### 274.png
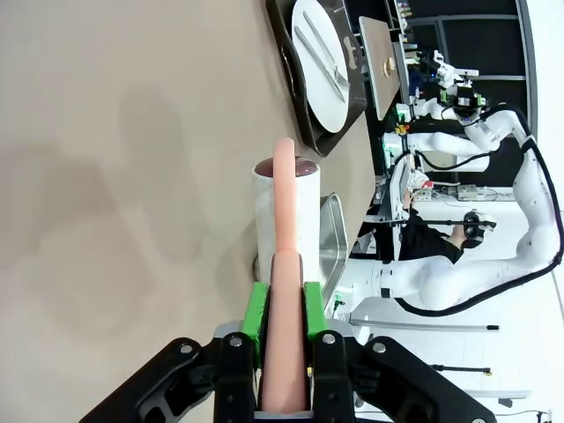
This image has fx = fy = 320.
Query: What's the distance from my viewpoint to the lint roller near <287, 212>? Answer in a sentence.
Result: The estimated depth of the lint roller near <287, 212> from the camera is 16.6 cm.
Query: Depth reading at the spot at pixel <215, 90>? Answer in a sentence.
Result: From the lens, the spot at pixel <215, 90> is about 30.7 cm away.
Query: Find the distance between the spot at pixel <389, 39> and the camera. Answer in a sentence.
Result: The camera's distance to the spot at pixel <389, 39> comes out to 212.0 cm.
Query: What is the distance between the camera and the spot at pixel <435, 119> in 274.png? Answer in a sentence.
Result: The spot at pixel <435, 119> in 274.png is at a depth of 221.2 cm.
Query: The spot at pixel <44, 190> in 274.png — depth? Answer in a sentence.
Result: The spot at pixel <44, 190> in 274.png sits 16.0 cm from the camera.
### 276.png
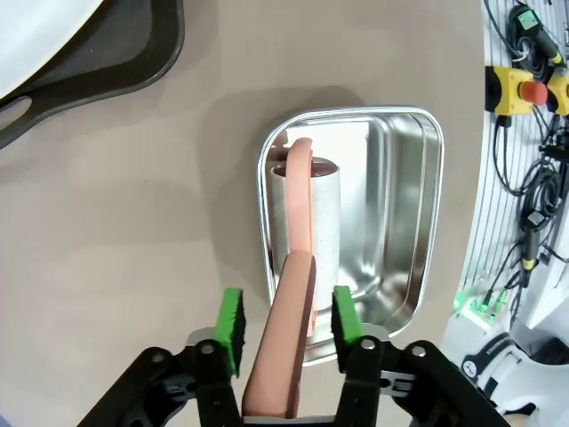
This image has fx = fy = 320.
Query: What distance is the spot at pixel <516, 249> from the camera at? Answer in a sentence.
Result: The spot at pixel <516, 249> sits 62.3 cm from the camera.
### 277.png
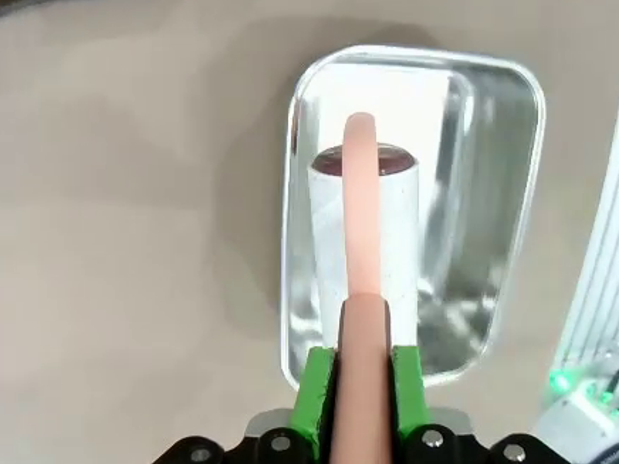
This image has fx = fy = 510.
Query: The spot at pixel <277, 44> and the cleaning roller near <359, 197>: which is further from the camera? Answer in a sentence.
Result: As for the spot at pixel <277, 44> and the cleaning roller near <359, 197>, the farther away is the spot at pixel <277, 44>.
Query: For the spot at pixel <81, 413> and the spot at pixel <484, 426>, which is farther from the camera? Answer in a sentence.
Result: In terms of distance to the camera, between the spot at pixel <81, 413> and the spot at pixel <484, 426> the larger belongs to the spot at pixel <484, 426>.
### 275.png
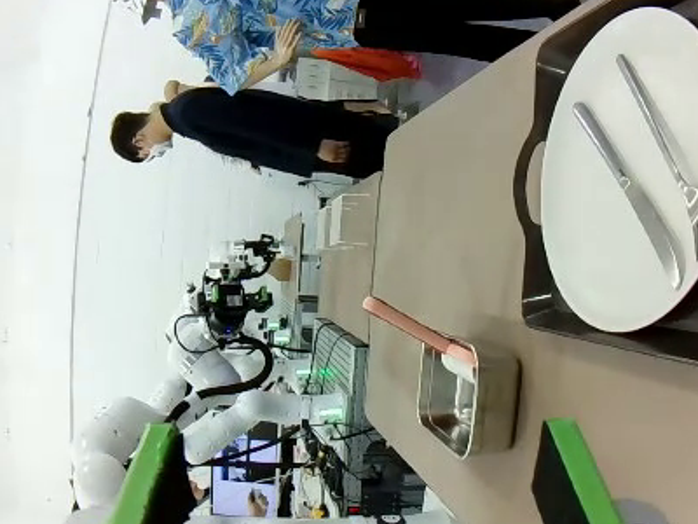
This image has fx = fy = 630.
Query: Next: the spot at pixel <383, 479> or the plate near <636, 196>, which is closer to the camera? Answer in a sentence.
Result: Comparing how far the spot at pixel <383, 479> and the plate near <636, 196> are from the camera, the nearer is the plate near <636, 196>.
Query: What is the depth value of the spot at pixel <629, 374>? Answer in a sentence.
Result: By my estimate, the spot at pixel <629, 374> is 47.3 cm from the camera.
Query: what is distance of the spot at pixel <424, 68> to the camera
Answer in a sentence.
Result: The estimated depth of the spot at pixel <424, 68> from the camera is 371.6 cm.
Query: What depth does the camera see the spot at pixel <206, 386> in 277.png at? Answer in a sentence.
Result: The spot at pixel <206, 386> in 277.png appears at a camera distance of 32.1 cm.
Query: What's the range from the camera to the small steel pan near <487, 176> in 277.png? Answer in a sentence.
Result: By my estimate, the small steel pan near <487, 176> in 277.png is 27.6 cm from the camera.
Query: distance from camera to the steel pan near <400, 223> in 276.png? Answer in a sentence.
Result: The camera's distance to the steel pan near <400, 223> in 276.png comes out to 25.3 cm.
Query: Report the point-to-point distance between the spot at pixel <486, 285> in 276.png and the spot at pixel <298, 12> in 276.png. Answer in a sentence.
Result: The estimated distance from the spot at pixel <298, 12> in 276.png to the spot at pixel <486, 285> in 276.png is 67.7 cm.
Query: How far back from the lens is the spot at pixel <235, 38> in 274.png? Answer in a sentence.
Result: Seen from the camera, the spot at pixel <235, 38> in 274.png lies at a depth of 33.4 cm.
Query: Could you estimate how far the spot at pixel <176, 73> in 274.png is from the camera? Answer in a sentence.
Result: From the lens, the spot at pixel <176, 73> in 274.png is about 25.9 cm away.
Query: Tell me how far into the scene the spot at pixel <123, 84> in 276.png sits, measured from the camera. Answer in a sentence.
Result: In camera coordinates, the spot at pixel <123, 84> in 276.png has a depth of 15.0 cm.
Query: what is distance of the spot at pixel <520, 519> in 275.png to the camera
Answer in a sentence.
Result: The spot at pixel <520, 519> in 275.png appears at a camera distance of 61.3 cm.
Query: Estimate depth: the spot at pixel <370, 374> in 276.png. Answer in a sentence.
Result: The depth of the spot at pixel <370, 374> in 276.png is 8.8 cm.
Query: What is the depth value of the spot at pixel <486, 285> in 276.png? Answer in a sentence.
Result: The picture puts the spot at pixel <486, 285> in 276.png at a depth of 61.1 cm.
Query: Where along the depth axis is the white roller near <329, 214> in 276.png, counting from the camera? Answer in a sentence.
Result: The white roller near <329, 214> in 276.png has a depth from the camera of 19.6 cm.
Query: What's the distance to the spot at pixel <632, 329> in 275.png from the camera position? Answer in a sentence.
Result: From the lens, the spot at pixel <632, 329> in 275.png is about 43.7 cm away.
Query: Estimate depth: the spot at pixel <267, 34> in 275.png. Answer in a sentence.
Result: From where the picture was taken, the spot at pixel <267, 34> in 275.png is about 198.0 cm away.
